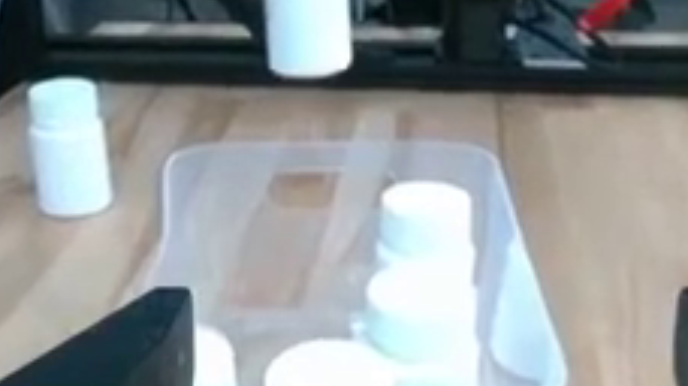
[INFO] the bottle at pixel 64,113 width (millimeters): 41
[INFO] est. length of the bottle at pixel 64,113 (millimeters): 76
